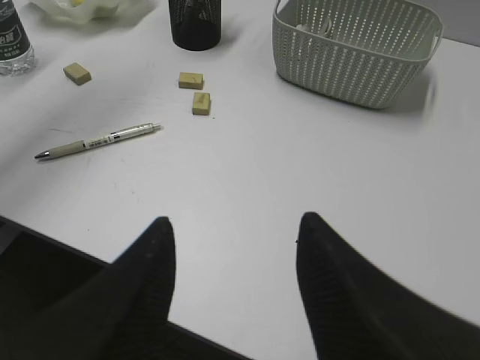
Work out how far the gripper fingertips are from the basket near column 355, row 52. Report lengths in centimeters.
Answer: Approximately 37.6 cm.
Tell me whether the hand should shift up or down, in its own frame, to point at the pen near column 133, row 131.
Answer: Down.
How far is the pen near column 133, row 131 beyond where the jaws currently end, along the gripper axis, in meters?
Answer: Approximately 0.325 m.
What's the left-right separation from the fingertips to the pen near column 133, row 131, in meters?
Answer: 0.119 m to the left.
